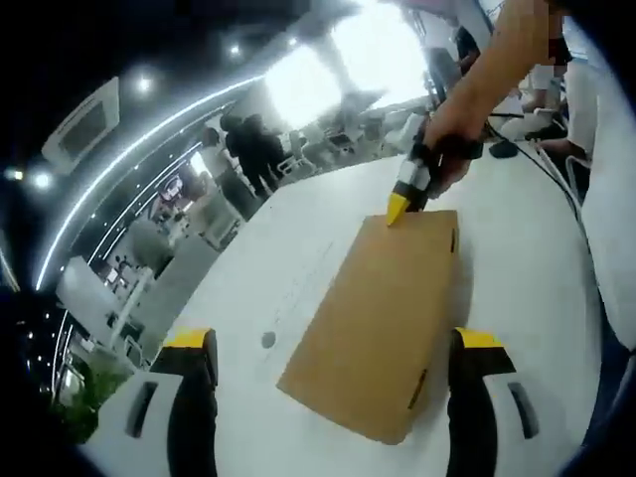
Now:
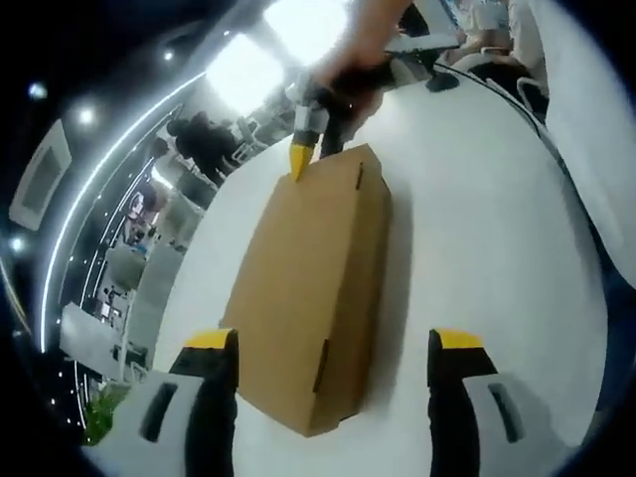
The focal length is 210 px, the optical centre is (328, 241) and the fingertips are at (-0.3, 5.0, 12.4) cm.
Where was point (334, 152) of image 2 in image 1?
[420, 206]
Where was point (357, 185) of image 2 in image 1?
[451, 248]
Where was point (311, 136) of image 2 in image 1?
[411, 190]
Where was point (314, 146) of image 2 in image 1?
[411, 199]
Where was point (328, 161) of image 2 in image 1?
[421, 216]
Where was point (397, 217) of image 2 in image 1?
[461, 269]
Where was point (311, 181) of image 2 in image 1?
[405, 231]
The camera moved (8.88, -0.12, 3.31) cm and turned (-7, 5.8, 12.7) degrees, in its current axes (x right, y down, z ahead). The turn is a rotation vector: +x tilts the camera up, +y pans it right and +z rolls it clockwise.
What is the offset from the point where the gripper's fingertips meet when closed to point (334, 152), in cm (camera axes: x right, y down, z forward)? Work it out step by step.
Match in image 1: (420, 206)
Lens distortion: too large to triangulate
Depth ≈ 28.4 cm
Right of the camera ≈ 0.8 cm
Down from the camera ≈ -12.8 cm
From the fingertips = (right, down, depth) - fingertips = (0.8, -12.8, 28.4) - (-0.3, 5.0, 12.4) = (1.1, -17.8, 16.0) cm
Would closing now pinch that exact spot? no
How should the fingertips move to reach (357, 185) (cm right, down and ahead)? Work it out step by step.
Match in image 1: (451, 248)
Lens distortion: too large to triangulate
Depth ≈ 19.8 cm
Right of the camera ≈ 2.8 cm
Down from the camera ≈ -5.5 cm
From the fingertips = (right, down, depth) - fingertips = (2.8, -5.5, 19.8) - (-0.3, 5.0, 12.4) = (3.1, -10.5, 7.4) cm
Would closing now pinch that exact spot? no
